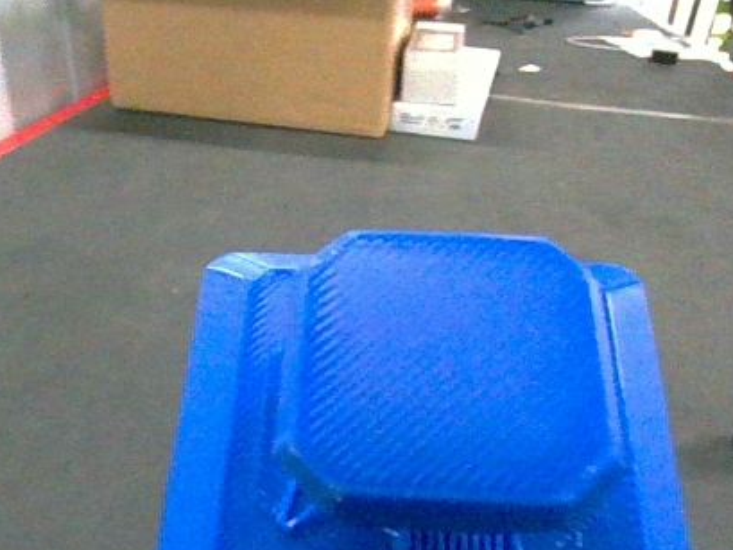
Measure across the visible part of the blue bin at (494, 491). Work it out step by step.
Real span ~ 4.8 cm
Edge pixels: (173, 470), (679, 504)
Span in pixels = sqrt((679 - 173)**2 + (504 - 470)**2) = 507 px
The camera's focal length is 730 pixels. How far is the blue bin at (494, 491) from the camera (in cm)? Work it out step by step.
Distance = focal length * real span / span in pixels = 730 * 4.8 / 507 = 6.9 cm
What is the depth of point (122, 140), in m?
1.09
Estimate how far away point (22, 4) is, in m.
1.10
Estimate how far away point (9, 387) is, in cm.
57.7
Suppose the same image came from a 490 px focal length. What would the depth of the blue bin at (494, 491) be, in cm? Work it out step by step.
Distance = focal length * real span / span in pixels = 490 * 4.8 / 507 = 4.6 cm
